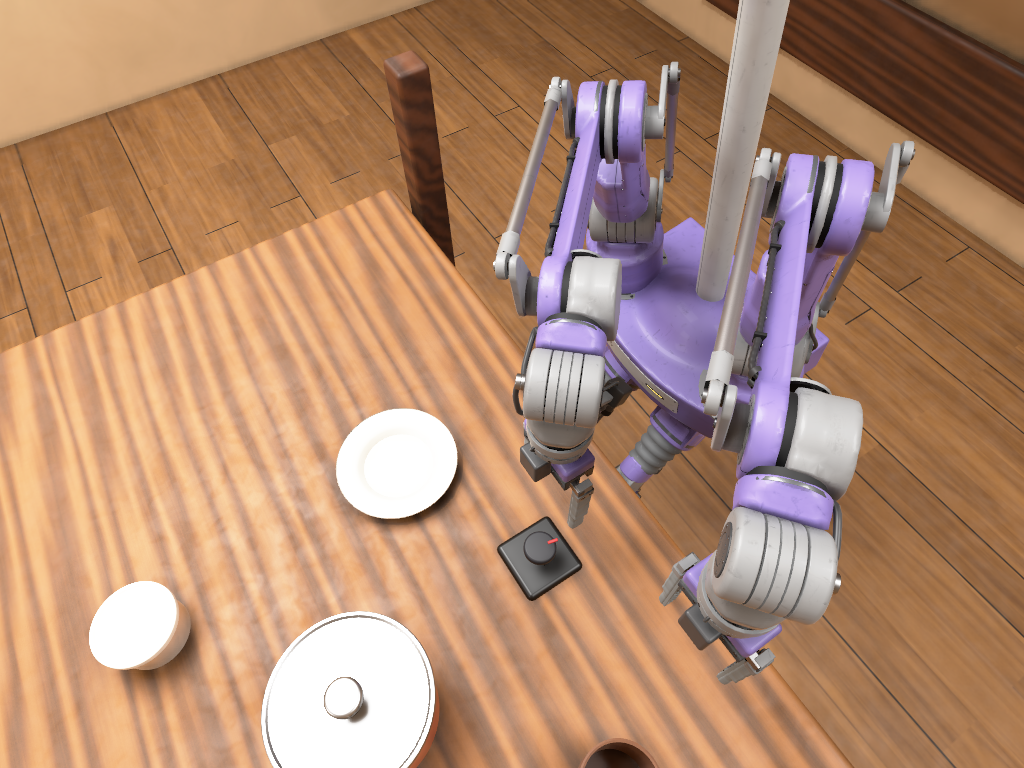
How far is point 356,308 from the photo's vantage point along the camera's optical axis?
3.738 feet

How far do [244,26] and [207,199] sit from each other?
0.974 metres

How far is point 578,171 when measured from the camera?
731mm

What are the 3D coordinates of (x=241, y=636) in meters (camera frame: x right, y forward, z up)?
(-0.355, 0.847, -0.331)

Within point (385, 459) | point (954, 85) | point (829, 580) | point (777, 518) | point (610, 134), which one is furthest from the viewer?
point (954, 85)

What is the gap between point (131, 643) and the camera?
2.589 ft

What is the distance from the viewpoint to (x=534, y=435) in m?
0.644

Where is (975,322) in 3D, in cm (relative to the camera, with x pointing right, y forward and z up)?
(156.7, 218.4, 20.8)

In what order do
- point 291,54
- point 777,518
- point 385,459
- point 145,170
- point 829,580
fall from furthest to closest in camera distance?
1. point 291,54
2. point 145,170
3. point 385,459
4. point 777,518
5. point 829,580

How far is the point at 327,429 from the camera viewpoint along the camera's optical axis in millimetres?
1010

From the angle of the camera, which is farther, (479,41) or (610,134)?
(479,41)

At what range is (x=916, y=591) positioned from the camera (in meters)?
1.714

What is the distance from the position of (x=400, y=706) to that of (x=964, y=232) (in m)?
2.655

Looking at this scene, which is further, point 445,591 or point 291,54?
point 291,54

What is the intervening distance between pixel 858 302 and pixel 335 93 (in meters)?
2.365

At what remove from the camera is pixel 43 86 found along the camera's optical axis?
2698 mm

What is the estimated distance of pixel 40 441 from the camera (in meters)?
1.008

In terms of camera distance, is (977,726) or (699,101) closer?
(977,726)

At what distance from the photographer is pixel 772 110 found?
281.8 cm

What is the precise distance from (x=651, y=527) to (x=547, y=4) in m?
3.225

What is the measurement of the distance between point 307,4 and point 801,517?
11.132 feet

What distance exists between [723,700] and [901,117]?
7.854 ft

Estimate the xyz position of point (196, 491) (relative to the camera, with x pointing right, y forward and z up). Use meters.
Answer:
(-0.468, 0.958, -0.159)
